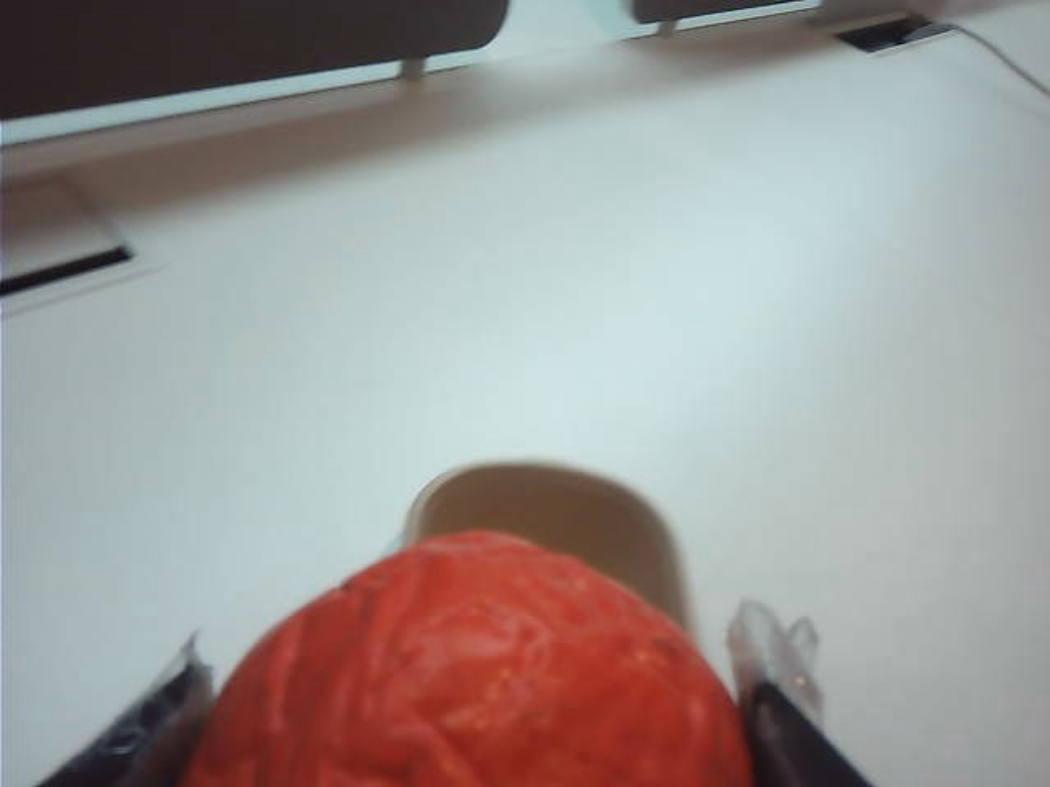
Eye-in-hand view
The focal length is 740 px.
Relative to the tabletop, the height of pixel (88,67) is 50 millimetres.
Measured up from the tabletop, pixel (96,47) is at 62 millimetres.
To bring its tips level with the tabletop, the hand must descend 194 millimetres.
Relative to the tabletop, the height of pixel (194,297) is 0 millimetres.
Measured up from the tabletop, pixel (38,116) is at 18 millimetres.
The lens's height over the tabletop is 287 millimetres.
